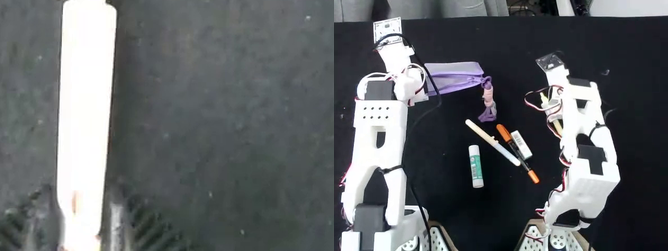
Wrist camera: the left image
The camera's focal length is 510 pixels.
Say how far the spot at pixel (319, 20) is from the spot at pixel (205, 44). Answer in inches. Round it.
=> A string stretched from the spot at pixel (319, 20) to the spot at pixel (205, 44) would measure 1 inch.
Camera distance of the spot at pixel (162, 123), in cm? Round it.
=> The spot at pixel (162, 123) is at a depth of 13 centimeters.
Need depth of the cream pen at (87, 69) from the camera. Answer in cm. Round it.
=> The cream pen at (87, 69) lies at roughly 10 centimeters from the camera.
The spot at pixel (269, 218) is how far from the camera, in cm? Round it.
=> The z-distance from the camera to the spot at pixel (269, 218) is 14 centimeters.
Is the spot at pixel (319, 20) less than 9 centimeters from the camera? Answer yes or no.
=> No.
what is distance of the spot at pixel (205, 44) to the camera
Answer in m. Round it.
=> Relative to the camera, the spot at pixel (205, 44) sits at a depth of 0.13 meters.
